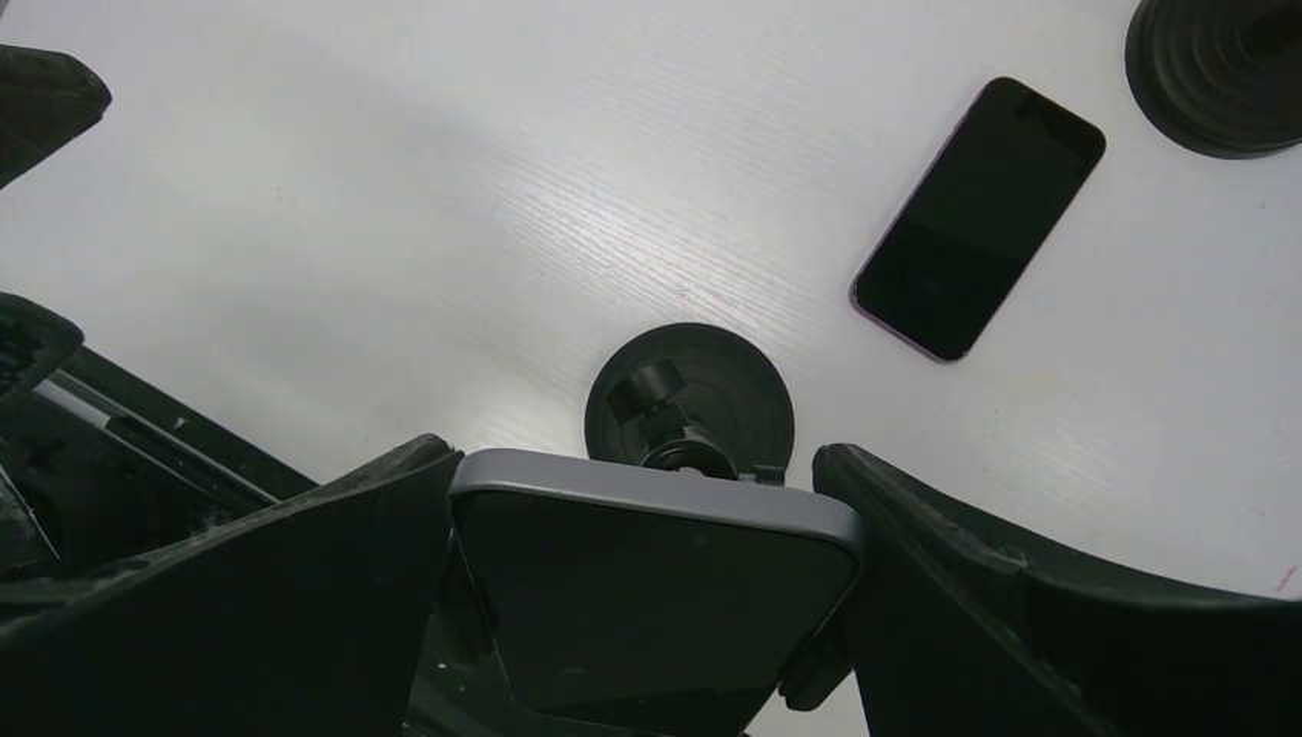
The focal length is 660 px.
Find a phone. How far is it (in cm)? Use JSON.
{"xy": [1018, 157], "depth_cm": 34.8}
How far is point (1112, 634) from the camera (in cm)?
5.5
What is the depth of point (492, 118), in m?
0.379
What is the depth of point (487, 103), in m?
0.380
